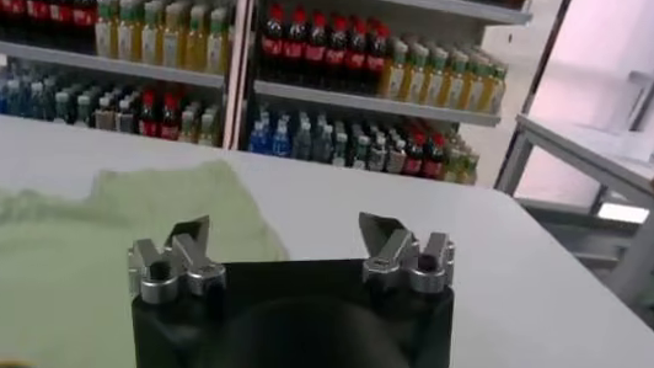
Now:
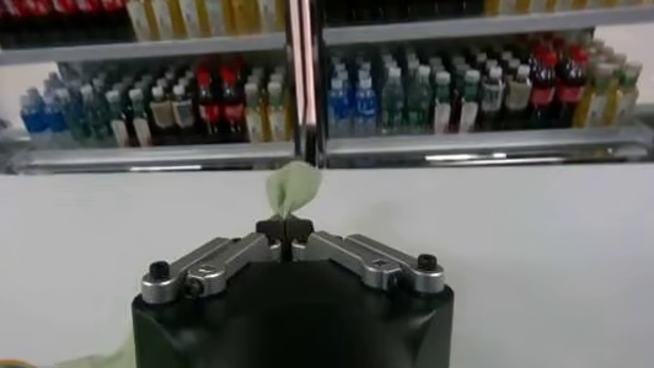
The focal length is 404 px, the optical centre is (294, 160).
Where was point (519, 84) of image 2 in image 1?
[397, 152]
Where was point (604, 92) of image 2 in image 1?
[453, 171]
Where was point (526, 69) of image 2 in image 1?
[403, 143]
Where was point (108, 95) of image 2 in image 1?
[57, 95]
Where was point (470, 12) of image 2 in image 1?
[366, 92]
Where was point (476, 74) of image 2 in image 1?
[366, 139]
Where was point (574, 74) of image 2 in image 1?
[435, 153]
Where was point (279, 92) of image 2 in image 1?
[211, 124]
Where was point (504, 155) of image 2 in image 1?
hidden
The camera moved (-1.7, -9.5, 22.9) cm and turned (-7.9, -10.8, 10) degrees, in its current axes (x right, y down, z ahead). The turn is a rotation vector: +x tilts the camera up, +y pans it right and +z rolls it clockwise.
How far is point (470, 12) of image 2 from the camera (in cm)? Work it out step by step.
In image 1: (366, 92)
Lens distortion: small
Corrected for the turn = (366, 92) rotated by (7.9, 10.8, -10) degrees = (433, 8)
Shift in x = 433 - 470 = -37 px
Pixels from centre = 433 - 294 = 139 px
Depth = (focal length * move right - pixels from centre * move ahead) / shift = (404 * (-1.7) - 139 * 22.9) / (-37) = (-686.8 - 3183.1) / (-37) = -3869.9 / (-37) = 104.6 cm
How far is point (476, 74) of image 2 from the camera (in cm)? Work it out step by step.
In image 1: (366, 139)
Lens distortion: small
Corrected for the turn = (366, 139) rotated by (7.9, 10.8, -10) degrees = (440, 60)
Shift in x = 440 - 476 = -36 px
Pixels from centre = 440 - 294 = 146 px
Depth = (focal length * move right - pixels from centre * move ahead) / shift = (404 * (-1.7) - 146 * 22.9) / (-36) = (-686.8 - 3343.4) / (-36) = -4030.2 / (-36) = 111.9 cm
